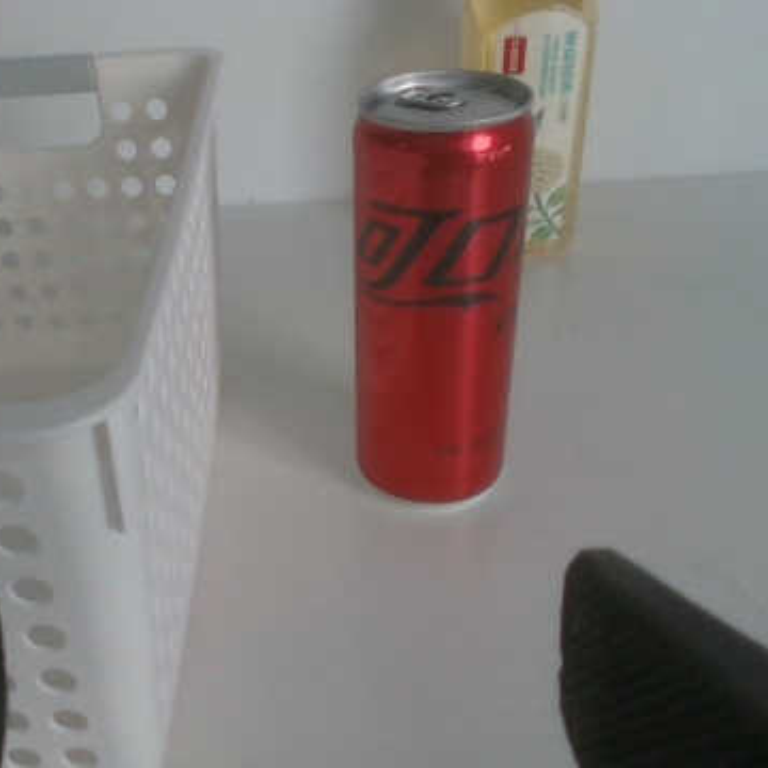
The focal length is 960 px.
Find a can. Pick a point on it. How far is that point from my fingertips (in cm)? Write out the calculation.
Where the fingertips would meet: at (290, 635), depth ≈ 11.9 cm
Can: at (444, 120), depth ≈ 28.4 cm
Forward = object depth - fingertip depth = 28.4 - 11.9 = 16.5 cm
Right of the fingertips ≈ 5.1 cm
Down from the fingertips ≈ -10.8 cm
Distance = √(forward² + right² + down²) = √(16.5² + 5.1² + (-10.8)²) = 20.4 cm
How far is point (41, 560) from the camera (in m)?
0.201
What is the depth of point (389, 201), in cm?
29.5
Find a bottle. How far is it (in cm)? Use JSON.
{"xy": [525, 35], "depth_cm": 46.5}
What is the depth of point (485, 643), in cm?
30.4
